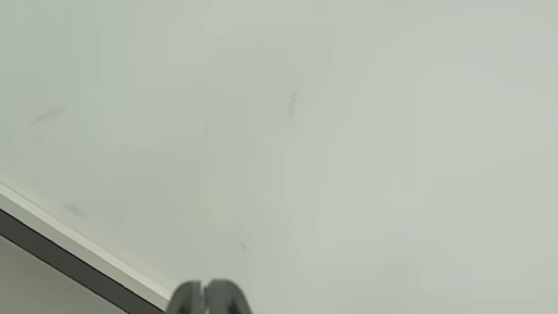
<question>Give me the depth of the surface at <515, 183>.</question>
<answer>Somewhere near 62.6 centimeters.</answer>
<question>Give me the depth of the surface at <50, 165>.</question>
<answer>Somewhere near 62.8 centimeters.</answer>
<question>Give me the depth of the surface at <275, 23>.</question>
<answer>Somewhere near 55.4 centimeters.</answer>
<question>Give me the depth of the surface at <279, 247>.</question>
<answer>Somewhere near 67.3 centimeters.</answer>
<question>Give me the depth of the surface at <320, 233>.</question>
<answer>Somewhere near 66.2 centimeters.</answer>
